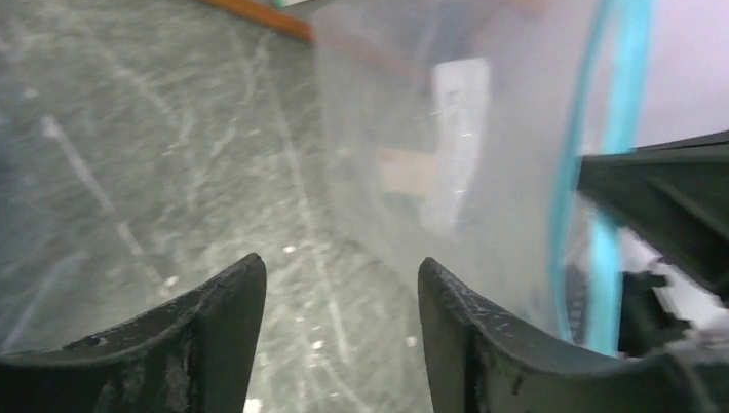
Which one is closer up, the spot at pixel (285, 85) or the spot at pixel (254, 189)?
The spot at pixel (254, 189).
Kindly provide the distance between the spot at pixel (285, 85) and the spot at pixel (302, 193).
13.6 centimetres.
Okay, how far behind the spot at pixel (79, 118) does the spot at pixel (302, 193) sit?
8.3 centimetres.
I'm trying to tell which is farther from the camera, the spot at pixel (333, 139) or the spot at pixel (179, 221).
The spot at pixel (333, 139).
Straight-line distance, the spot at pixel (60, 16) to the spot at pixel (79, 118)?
11.0 centimetres.
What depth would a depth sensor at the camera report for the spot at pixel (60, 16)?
40.8 centimetres.
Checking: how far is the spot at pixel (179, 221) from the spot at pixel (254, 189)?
7.9 centimetres.
